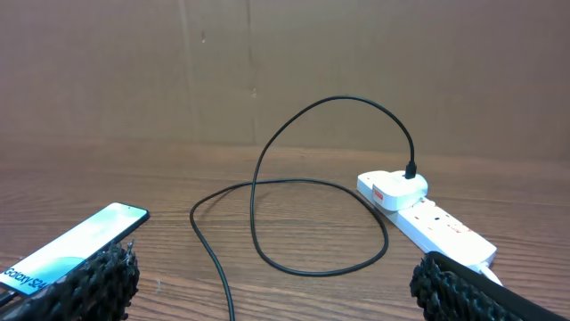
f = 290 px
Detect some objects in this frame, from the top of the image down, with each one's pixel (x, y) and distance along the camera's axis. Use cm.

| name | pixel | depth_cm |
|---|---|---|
| white charger adapter | [393, 192] | 37.3 |
| white power strip | [403, 201] | 37.5 |
| smartphone | [47, 265] | 33.1 |

